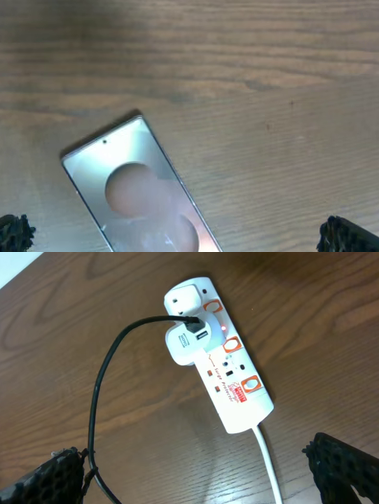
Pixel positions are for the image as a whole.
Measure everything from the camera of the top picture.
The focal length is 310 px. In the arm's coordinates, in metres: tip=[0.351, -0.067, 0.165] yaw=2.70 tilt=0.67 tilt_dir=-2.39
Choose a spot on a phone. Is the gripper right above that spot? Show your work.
Phone: pixel (149, 205)
Spot straight below the gripper: (116, 198)
Offset right in the image ≈ 0.027 m
Offset up in the image ≈ -0.006 m
Image right, in the arm's axes = (cos(yaw), sin(yaw)) = (cos(2.70), sin(2.70)) = (-0.904, 0.427)
Image up, in the arm's axes = (-sin(yaw), cos(yaw)) = (-0.427, -0.904)
Move = offset right × image right + offset up × image up = 0.027 × (-0.904, 0.427) + (-0.006) × (-0.427, -0.904) = (-0.022, 0.017) m
New position = tip + move = (0.351, -0.067) + (-0.022, 0.017) = (0.329, -0.050) m
Distance to move = √((-0.022)² + 0.017²) = 0.028 m
Lined up (within 0.02 m)? 0.028 ≥ 0.02, so no
